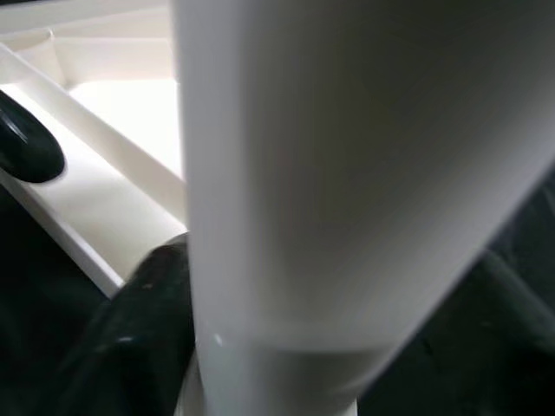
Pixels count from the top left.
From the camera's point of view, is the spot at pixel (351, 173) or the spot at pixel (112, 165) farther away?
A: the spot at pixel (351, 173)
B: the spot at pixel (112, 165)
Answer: B
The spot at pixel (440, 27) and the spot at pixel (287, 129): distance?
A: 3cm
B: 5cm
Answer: A
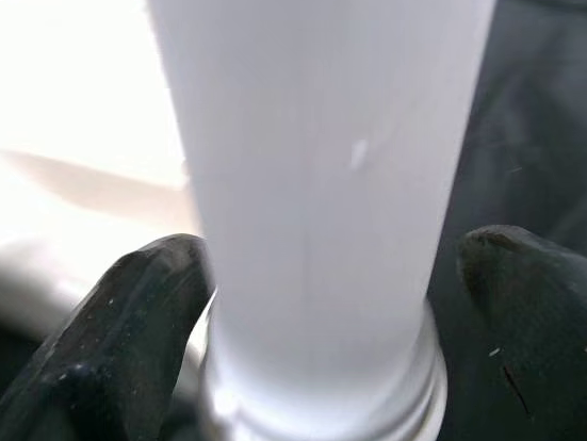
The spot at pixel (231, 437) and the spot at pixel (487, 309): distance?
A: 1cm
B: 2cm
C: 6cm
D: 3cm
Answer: C
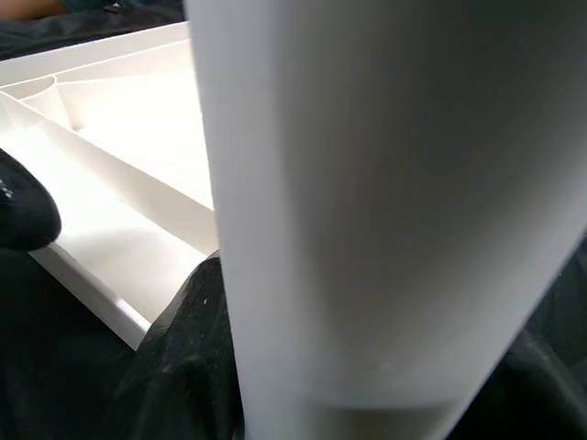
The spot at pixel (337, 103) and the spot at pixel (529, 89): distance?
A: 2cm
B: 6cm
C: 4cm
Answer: A
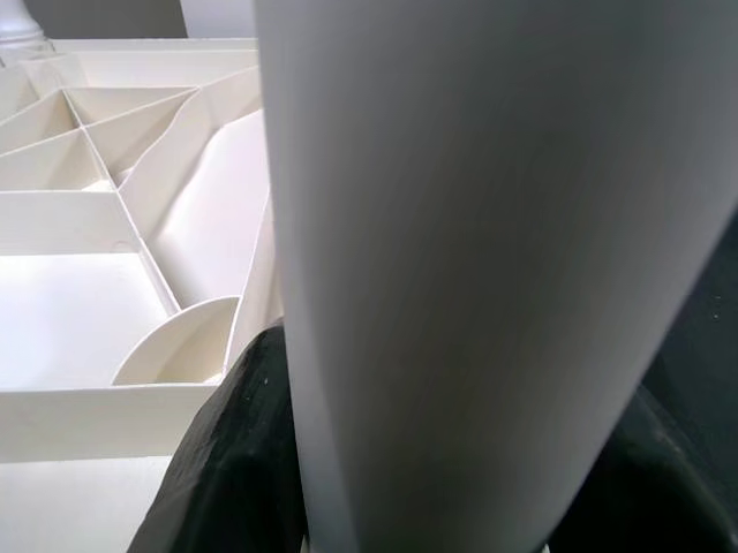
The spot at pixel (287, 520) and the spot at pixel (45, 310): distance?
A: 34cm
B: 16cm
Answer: B
